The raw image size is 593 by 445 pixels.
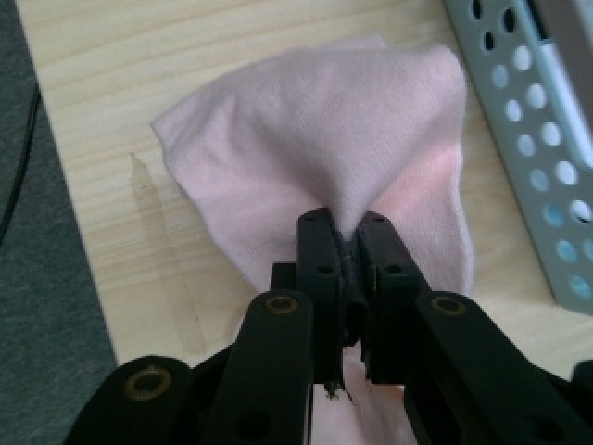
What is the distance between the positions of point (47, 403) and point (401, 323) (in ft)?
3.05

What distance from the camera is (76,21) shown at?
0.593 feet

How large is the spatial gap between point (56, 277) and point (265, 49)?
793mm

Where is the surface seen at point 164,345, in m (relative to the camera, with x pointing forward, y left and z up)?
(0.172, 0.056, -0.052)

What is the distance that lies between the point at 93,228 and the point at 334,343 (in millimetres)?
135

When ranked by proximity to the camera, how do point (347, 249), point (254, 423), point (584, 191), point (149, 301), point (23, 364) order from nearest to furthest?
point (254, 423)
point (347, 249)
point (584, 191)
point (149, 301)
point (23, 364)

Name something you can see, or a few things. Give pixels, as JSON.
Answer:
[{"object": "sock", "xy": [321, 139]}]

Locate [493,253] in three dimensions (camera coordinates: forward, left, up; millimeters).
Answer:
(180, -89, -14)

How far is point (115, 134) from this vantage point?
0.18m

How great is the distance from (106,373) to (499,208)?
2.714ft

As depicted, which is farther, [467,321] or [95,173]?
[95,173]

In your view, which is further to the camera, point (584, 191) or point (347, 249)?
point (584, 191)

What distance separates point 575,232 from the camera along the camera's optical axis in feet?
0.49

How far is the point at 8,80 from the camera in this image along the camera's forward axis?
0.82 metres

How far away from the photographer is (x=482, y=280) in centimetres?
17.9

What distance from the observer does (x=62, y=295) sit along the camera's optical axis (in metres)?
0.80

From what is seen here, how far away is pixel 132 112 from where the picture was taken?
7.03 inches

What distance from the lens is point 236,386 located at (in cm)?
5.5
